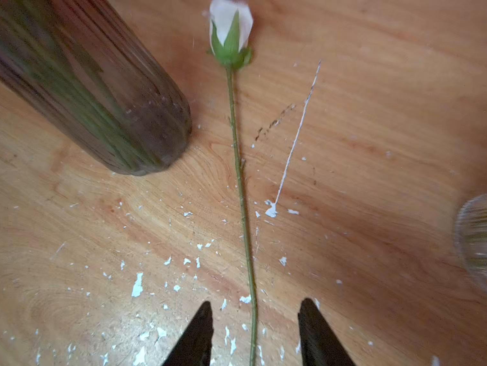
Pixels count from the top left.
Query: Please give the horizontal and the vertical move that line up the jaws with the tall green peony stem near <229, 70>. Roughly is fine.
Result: 3cm to the left, then 9cm up
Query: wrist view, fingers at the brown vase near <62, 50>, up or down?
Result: up
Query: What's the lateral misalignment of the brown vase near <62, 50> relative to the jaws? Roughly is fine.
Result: 10cm to the left
